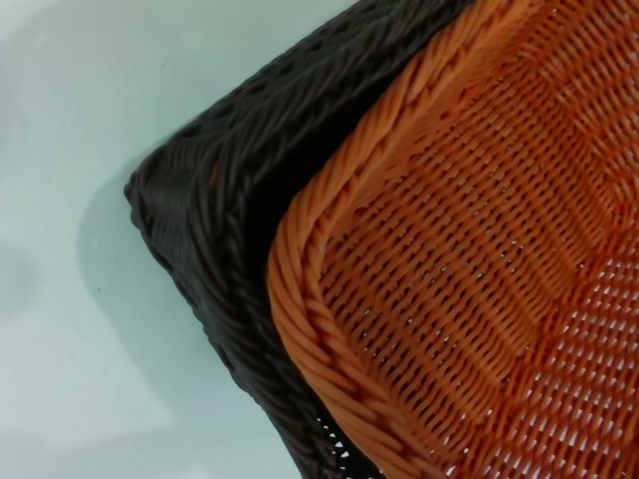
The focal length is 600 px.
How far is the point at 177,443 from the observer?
0.290 m

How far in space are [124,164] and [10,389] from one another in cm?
10.1

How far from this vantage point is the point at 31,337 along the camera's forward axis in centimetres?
24.3

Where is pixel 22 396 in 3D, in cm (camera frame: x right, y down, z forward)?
(-12.3, 6.3, 24.6)

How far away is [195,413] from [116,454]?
0.039 m

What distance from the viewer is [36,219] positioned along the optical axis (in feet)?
0.779

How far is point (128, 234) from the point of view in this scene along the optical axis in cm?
25.8

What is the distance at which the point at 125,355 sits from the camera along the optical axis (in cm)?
26.7

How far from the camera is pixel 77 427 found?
262mm

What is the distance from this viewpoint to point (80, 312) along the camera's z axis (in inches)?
9.94

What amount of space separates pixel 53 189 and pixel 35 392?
0.084 m

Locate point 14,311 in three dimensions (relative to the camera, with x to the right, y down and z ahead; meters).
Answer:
(-0.121, 0.028, 0.238)

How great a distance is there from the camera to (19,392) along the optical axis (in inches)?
9.67

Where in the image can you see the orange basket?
(479,260)

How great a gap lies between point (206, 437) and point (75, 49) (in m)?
0.187
